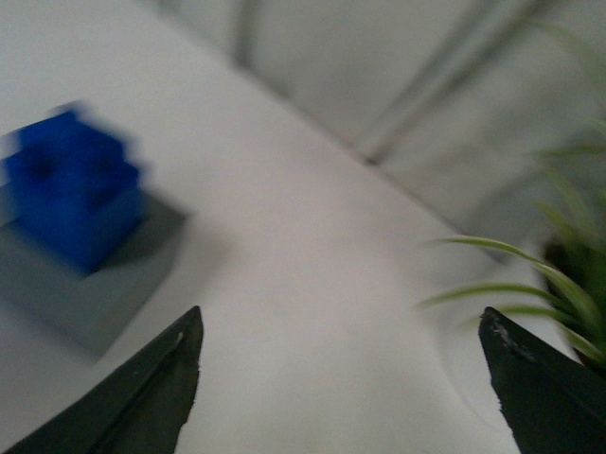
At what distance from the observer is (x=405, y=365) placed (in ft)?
1.152

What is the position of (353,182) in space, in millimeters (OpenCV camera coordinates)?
(64, -63, 482)

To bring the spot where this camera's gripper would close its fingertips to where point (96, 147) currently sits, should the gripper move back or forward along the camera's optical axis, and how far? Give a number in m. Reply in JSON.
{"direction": "forward", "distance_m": 0.081}

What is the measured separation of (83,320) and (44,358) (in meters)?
0.076

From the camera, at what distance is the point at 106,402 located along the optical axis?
0.065 metres

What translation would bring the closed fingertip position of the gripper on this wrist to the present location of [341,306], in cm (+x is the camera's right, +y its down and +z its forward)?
(2.8, 5.0, 26.1)

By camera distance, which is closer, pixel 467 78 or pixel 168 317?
pixel 168 317

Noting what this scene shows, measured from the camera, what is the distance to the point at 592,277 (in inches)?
11.22

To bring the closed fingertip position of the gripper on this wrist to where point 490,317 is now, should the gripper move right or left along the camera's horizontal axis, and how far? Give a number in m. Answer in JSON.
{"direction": "right", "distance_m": 0.040}

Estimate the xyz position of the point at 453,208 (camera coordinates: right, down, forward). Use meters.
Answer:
(0.189, -0.029, 0.476)

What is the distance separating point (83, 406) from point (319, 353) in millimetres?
275

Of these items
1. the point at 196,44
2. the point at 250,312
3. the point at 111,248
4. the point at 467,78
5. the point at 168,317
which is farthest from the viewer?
the point at 196,44

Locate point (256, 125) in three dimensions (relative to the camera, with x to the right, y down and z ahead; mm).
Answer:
(-59, -132, 469)

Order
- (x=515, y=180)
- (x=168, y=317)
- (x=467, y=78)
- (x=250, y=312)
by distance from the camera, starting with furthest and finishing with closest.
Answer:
(x=515, y=180) > (x=467, y=78) > (x=250, y=312) > (x=168, y=317)

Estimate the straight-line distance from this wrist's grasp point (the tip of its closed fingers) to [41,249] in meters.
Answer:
0.182

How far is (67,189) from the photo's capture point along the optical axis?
0.169 meters

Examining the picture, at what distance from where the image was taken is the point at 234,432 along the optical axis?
0.857ft

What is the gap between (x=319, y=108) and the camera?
1.473 ft

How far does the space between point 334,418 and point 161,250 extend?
18.7 cm

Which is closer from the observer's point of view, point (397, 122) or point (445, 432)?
point (445, 432)

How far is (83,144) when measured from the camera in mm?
177

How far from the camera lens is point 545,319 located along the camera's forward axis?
0.262 metres

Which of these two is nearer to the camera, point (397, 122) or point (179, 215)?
point (179, 215)

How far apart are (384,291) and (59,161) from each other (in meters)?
0.311

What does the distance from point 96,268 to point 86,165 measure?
6.4 cm

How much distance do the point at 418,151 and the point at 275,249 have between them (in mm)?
210

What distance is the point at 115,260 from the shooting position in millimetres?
220
